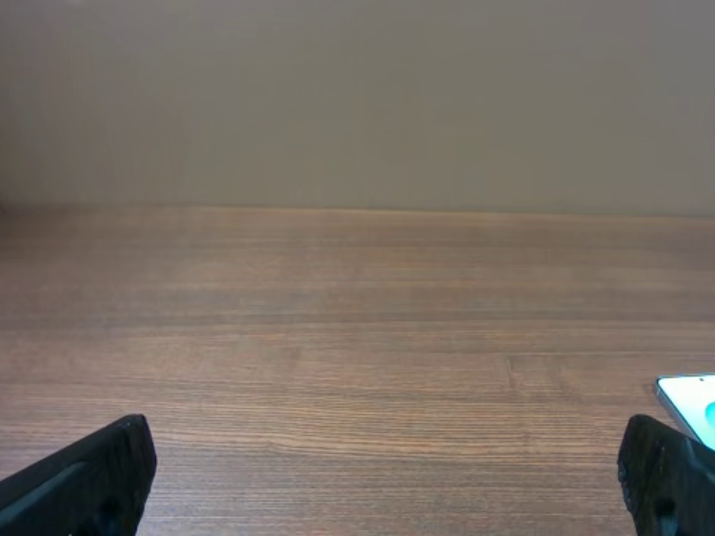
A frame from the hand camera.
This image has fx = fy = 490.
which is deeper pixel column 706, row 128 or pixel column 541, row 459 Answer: pixel column 706, row 128
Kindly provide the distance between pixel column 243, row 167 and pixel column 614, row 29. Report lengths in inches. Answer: 18.1 inches
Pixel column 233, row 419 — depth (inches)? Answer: 13.1 inches
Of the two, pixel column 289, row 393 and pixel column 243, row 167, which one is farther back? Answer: pixel column 243, row 167
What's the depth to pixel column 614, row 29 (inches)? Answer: 19.7 inches
